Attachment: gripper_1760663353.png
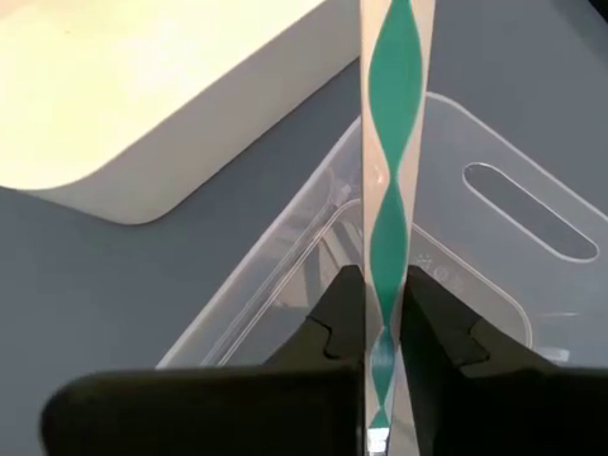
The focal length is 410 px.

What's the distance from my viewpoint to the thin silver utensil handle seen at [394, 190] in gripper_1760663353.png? 9 cm.
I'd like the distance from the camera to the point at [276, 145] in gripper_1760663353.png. 21 cm.
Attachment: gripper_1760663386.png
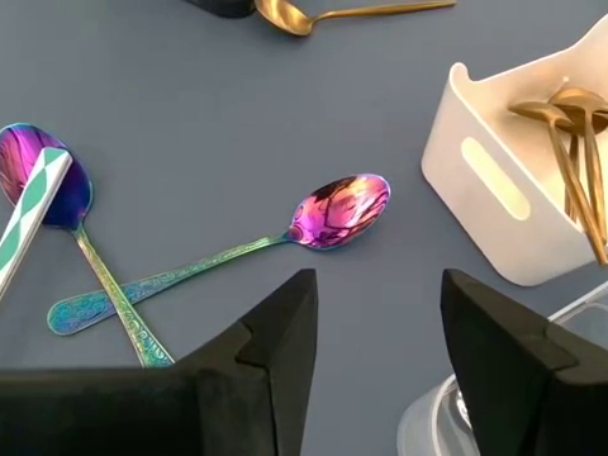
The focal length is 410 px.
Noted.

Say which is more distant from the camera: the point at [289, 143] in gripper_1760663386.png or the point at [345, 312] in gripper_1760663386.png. The point at [289, 143] in gripper_1760663386.png.
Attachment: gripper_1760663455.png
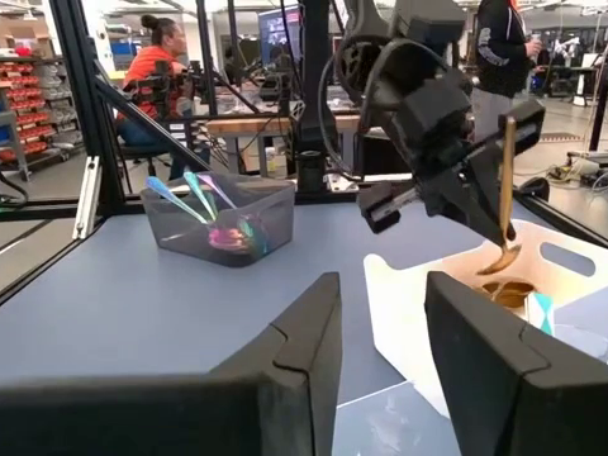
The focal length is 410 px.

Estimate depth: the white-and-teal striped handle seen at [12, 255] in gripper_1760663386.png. 23 cm.
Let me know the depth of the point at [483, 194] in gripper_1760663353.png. 21 cm.
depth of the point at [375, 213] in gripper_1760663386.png 25 cm.
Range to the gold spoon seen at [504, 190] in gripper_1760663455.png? 33 cm.
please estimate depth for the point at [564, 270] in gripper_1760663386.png 22 cm.
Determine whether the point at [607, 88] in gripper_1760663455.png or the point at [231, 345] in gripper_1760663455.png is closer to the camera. The point at [231, 345] in gripper_1760663455.png.
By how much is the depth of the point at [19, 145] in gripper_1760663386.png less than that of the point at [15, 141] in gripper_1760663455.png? 461 cm.
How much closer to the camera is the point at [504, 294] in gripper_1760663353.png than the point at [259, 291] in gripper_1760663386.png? 5 cm.
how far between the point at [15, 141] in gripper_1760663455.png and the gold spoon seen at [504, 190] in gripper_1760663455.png 574 cm.
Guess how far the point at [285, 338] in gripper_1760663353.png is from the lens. 18 cm.
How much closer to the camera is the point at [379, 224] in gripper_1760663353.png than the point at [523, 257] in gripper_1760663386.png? 15 cm.
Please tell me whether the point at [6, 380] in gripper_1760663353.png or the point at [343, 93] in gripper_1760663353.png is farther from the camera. The point at [343, 93] in gripper_1760663353.png.
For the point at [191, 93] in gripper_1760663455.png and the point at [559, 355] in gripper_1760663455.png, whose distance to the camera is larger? The point at [191, 93] in gripper_1760663455.png.
